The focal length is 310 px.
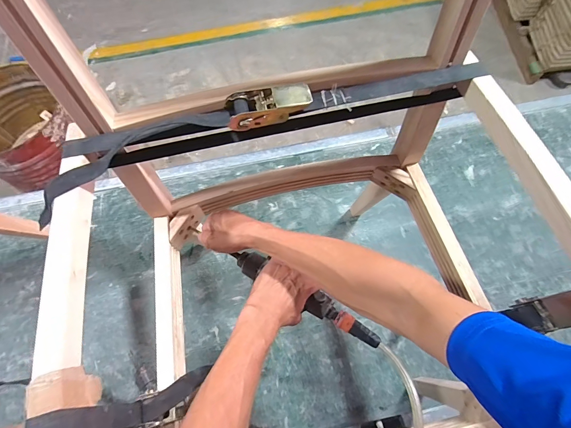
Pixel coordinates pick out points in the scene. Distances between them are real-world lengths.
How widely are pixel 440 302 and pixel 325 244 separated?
150mm

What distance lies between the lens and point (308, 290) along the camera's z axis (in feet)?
1.560

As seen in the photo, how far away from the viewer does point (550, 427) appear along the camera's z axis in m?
0.212

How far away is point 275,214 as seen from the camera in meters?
0.967

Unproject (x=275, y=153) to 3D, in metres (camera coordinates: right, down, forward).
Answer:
(-0.034, -0.204, 1.049)

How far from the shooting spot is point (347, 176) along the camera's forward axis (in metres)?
0.593

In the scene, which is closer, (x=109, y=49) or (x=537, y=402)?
(x=537, y=402)

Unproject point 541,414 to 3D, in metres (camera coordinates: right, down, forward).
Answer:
(0.179, 0.140, 0.217)

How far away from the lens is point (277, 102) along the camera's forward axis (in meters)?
0.365

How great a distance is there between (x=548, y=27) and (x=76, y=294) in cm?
226.7

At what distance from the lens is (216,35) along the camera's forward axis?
6.817 feet

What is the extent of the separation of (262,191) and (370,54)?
1.766 m

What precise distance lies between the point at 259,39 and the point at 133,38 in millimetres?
835

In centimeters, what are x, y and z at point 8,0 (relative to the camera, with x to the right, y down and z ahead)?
(-23.2, -17.9, 26.0)

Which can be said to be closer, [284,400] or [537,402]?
[537,402]

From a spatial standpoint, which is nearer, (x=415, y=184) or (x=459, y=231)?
(x=415, y=184)

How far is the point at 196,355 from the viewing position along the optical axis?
2.699ft

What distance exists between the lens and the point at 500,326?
10.76 inches

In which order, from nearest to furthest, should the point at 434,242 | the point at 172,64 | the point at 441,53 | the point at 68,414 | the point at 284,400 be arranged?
1. the point at 68,414
2. the point at 441,53
3. the point at 434,242
4. the point at 284,400
5. the point at 172,64

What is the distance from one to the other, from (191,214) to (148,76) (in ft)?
5.989

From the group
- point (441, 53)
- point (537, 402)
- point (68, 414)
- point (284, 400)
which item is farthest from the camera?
point (284, 400)

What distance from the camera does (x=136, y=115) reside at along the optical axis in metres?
0.400

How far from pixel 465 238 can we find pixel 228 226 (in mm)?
777
